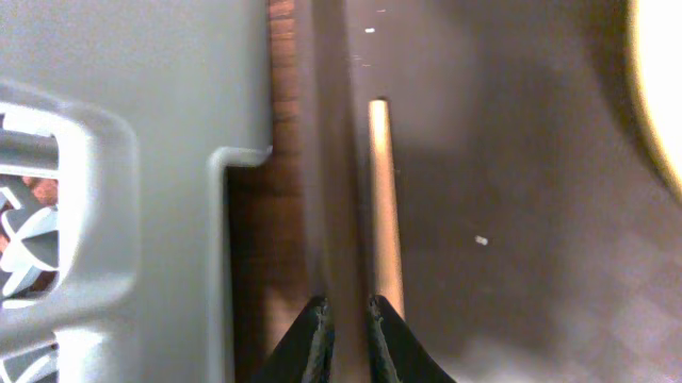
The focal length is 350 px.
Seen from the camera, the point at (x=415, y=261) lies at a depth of 4.3 inches.
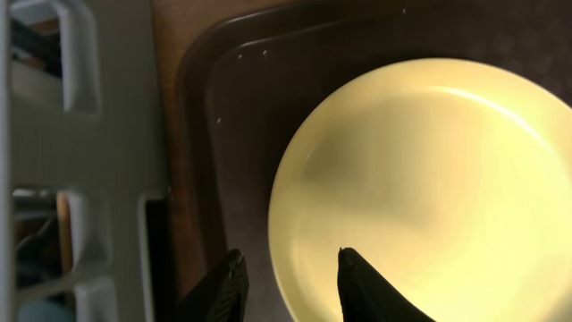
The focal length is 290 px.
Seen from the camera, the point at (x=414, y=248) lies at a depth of 6.6 inches.
